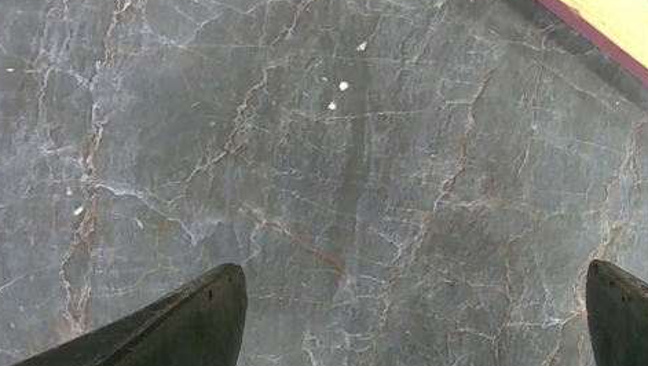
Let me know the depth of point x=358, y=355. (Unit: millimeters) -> 205
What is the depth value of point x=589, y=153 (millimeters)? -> 178
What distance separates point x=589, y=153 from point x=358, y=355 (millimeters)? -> 103
